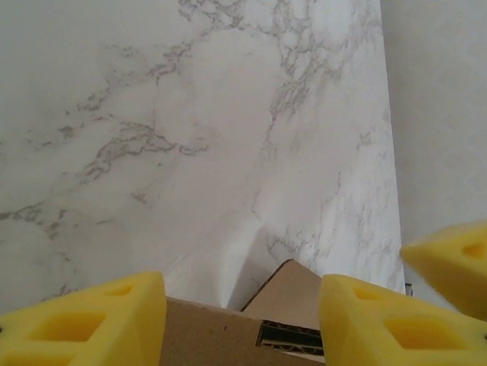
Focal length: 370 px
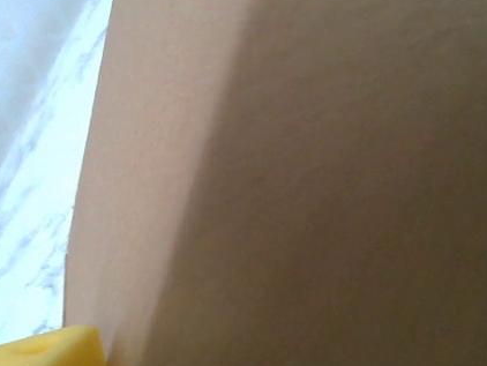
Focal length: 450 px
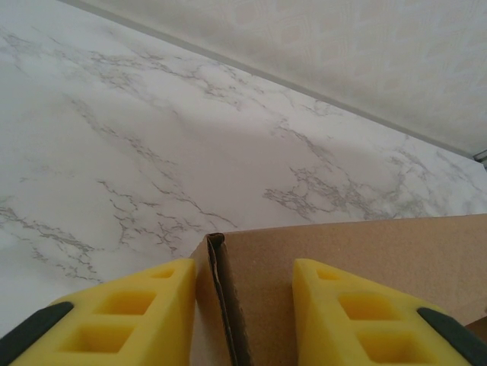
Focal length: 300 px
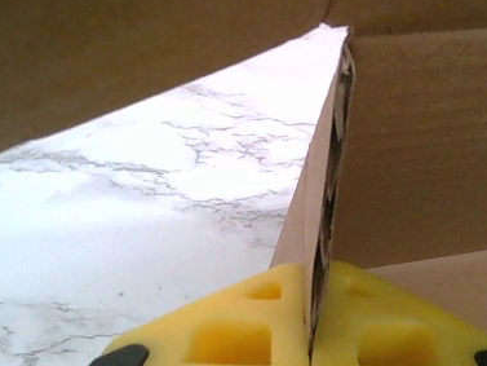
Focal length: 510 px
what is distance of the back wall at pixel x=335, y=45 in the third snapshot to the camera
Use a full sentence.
The z-distance from the camera to the back wall at pixel x=335, y=45 in the third snapshot is 15.2 inches.

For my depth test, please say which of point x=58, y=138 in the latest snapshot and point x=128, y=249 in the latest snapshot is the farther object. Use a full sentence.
Comparing how far point x=58, y=138 in the latest snapshot and point x=128, y=249 in the latest snapshot are from the camera, the farther is point x=58, y=138 in the latest snapshot.

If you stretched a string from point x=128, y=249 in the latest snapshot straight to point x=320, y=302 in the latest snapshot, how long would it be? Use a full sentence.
A string stretched from point x=128, y=249 in the latest snapshot to point x=320, y=302 in the latest snapshot would measure 8.6 inches.

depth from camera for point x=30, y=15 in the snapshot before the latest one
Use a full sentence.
The scene depth at point x=30, y=15 in the snapshot before the latest one is 10.5 inches.

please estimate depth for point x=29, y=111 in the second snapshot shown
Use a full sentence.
Point x=29, y=111 in the second snapshot shown appears at a camera distance of 20.2 inches.

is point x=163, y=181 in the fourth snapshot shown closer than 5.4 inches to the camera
Nope.

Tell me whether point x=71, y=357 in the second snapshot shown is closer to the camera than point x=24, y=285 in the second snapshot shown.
Yep.

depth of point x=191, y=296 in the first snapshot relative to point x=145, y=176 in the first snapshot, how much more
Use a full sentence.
Measured from the camera, point x=191, y=296 in the first snapshot sits behind point x=145, y=176 in the first snapshot by 0.8 inches.

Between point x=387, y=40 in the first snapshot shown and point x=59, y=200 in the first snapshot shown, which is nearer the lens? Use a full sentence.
Between point x=59, y=200 in the first snapshot shown and point x=387, y=40 in the first snapshot shown, the lens is nearest to point x=59, y=200 in the first snapshot shown.

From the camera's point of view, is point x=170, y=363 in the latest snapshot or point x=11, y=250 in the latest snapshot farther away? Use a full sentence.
Between point x=11, y=250 in the latest snapshot and point x=170, y=363 in the latest snapshot, the object deeper in the scene is point x=11, y=250 in the latest snapshot.

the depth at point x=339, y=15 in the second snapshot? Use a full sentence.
The photo places point x=339, y=15 in the second snapshot at a depth of 2.5 inches.

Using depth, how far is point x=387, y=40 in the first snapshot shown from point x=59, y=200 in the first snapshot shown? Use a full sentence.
The actual distance between point x=387, y=40 in the first snapshot shown and point x=59, y=200 in the first snapshot shown is close to 22.4 inches.

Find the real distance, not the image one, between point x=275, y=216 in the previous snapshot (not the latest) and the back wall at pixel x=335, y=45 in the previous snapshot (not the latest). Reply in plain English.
Straight-line distance, point x=275, y=216 in the previous snapshot (not the latest) to the back wall at pixel x=335, y=45 in the previous snapshot (not the latest): 9.6 inches.

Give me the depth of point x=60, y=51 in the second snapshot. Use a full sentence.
The distance between the lens and point x=60, y=51 in the second snapshot is 20.0 inches.

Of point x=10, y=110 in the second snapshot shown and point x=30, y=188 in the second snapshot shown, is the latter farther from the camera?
Nope.

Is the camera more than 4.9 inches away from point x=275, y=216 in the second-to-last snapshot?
Yep.

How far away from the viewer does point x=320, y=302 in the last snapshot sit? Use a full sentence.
The scene depth at point x=320, y=302 in the last snapshot is 2.9 inches.

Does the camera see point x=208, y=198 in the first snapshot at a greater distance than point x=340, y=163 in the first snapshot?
Nope.

